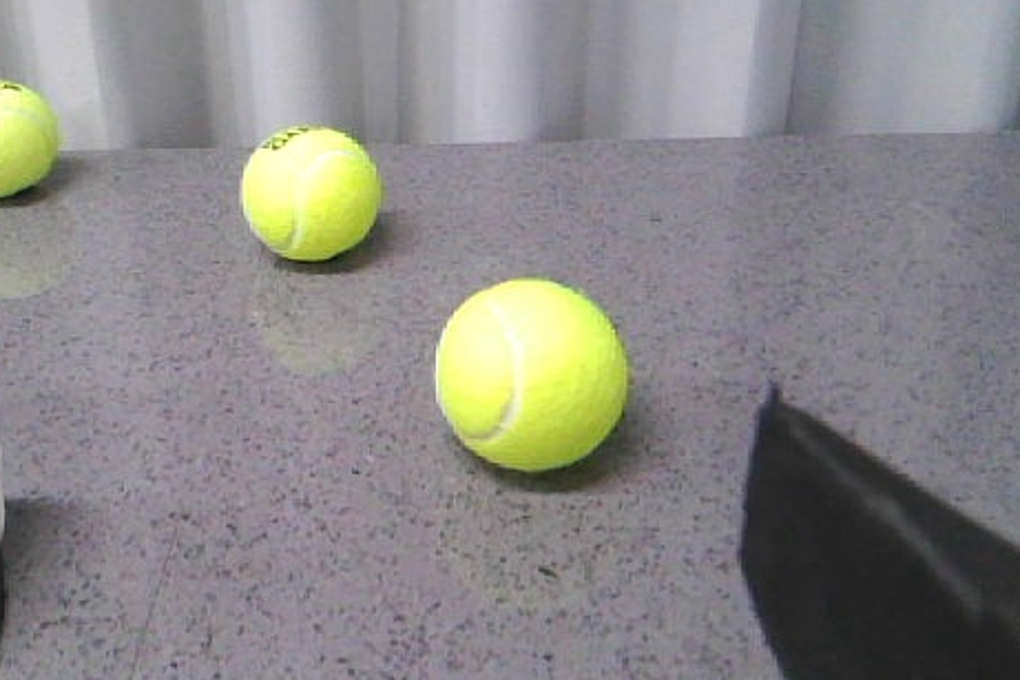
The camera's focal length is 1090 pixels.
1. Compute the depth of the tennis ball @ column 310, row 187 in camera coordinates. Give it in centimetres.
roughly 51.4 cm
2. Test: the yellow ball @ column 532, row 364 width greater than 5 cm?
yes
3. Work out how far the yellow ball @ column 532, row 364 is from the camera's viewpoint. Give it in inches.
roughly 14.3 in
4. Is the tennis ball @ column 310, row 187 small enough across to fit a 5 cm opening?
no
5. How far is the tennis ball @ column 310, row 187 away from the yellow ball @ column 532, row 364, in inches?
roughly 7.1 in
